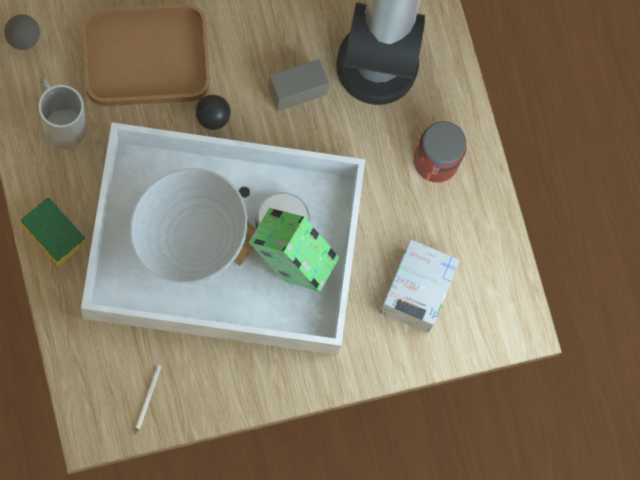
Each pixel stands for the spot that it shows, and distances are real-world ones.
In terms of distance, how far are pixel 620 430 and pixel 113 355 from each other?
128.2 cm

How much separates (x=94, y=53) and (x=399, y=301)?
2.101ft

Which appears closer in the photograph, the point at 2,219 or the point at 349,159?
the point at 349,159

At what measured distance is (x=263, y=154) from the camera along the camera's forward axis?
10.074 ft

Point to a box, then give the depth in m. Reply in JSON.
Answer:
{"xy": [419, 286], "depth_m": 3.022}

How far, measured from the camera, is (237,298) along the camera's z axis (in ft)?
10.042

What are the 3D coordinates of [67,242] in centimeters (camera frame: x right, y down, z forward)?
(-39.2, 0.4, 303.1)

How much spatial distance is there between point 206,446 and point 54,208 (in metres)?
0.926

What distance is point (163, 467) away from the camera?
381.0cm

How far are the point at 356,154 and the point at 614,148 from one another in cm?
106.3

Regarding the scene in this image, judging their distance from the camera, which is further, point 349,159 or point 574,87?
point 574,87

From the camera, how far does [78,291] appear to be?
3.048 meters

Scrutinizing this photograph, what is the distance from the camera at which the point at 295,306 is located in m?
3.064

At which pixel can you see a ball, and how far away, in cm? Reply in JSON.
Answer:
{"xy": [213, 112], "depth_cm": 308.0}

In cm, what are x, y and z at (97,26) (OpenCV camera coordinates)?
(-36.0, -34.5, 315.6)

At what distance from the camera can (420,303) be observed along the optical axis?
3015 millimetres

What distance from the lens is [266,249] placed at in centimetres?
296.3

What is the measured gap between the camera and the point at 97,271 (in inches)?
120.28
